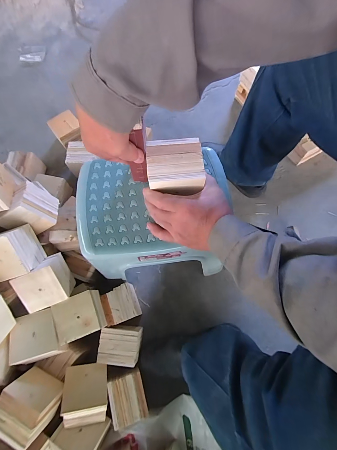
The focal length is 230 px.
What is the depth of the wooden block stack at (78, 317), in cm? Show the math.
Endpoints: (54, 326), (102, 307)
Actual size ~ 12.5 cm
Size in pixels = sqrt((102 - 54)**2 + (326 - 307)**2) = 52 px
Depth = focal length * actual size / size in pixels = 230 * 12.5 / 52 = 55.3 cm
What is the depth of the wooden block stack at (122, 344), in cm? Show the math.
Endpoints: (98, 346), (140, 346)
Actual size ~ 10.8 cm
Size in pixels = 140 - 98 = 42 px
Depth = focal length * actual size / size in pixels = 230 * 10.8 / 42 = 59.1 cm
